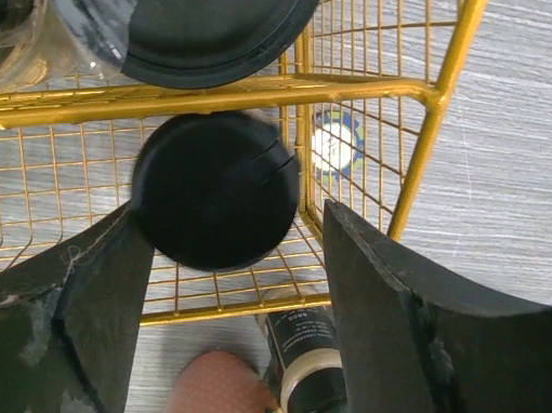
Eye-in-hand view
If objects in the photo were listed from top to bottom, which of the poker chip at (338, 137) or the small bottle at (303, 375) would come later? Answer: The small bottle
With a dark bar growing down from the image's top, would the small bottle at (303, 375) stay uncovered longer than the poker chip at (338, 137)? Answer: Yes
